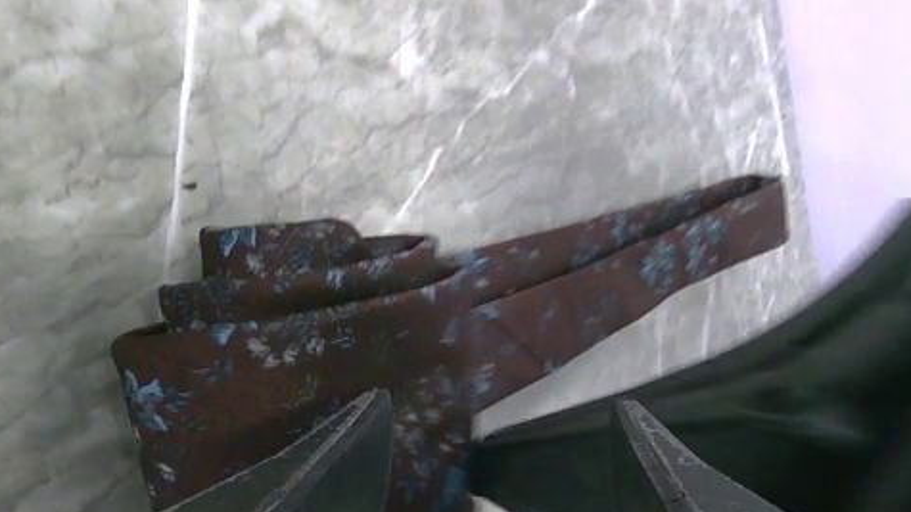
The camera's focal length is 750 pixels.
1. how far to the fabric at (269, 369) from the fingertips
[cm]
The fingertips are 5 cm from the fabric.
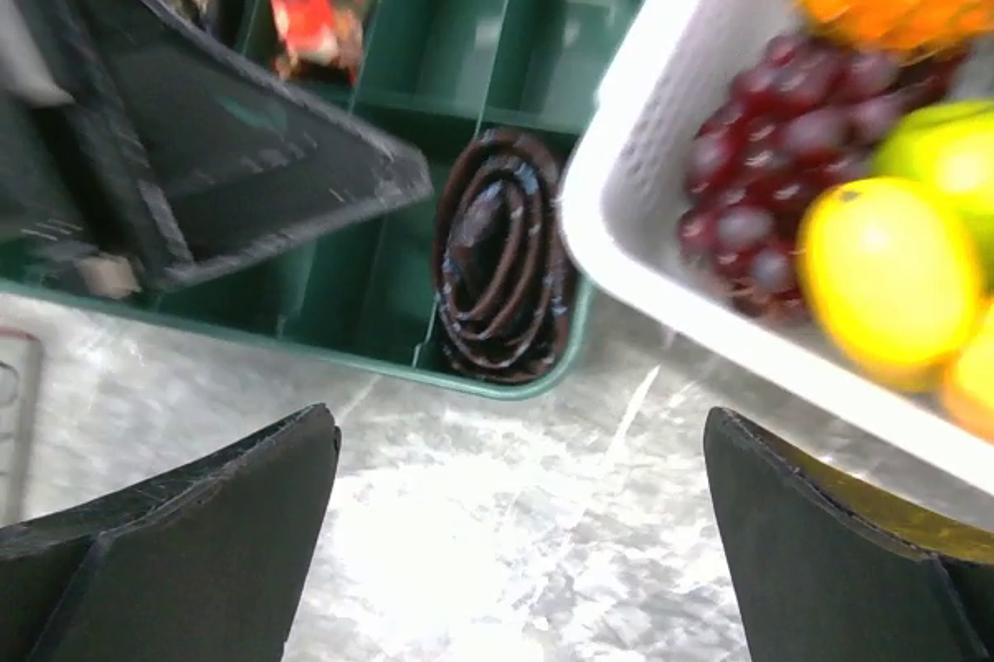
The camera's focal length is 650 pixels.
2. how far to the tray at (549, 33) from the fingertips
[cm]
The fingertips are 27 cm from the tray at (549, 33).
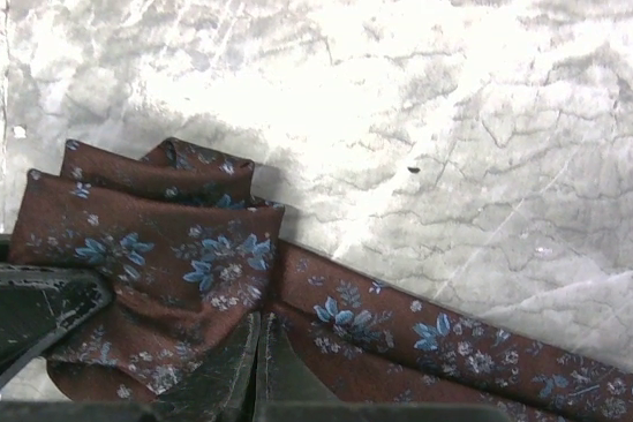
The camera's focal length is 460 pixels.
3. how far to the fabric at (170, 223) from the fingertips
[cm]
The fingertips are 4 cm from the fabric at (170, 223).
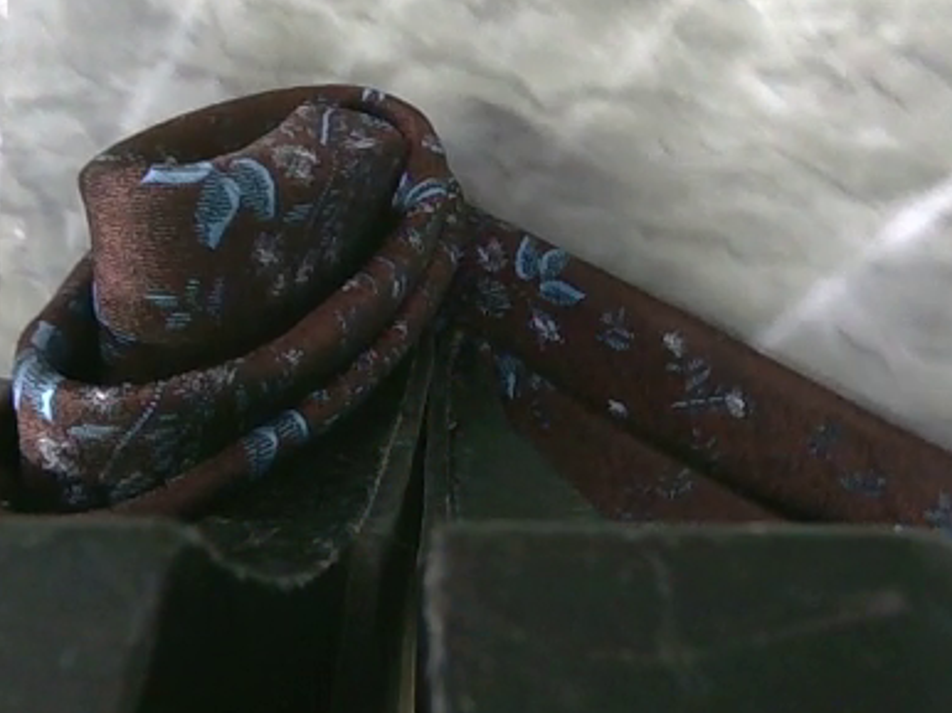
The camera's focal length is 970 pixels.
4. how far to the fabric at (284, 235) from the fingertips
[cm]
The fingertips are 6 cm from the fabric.
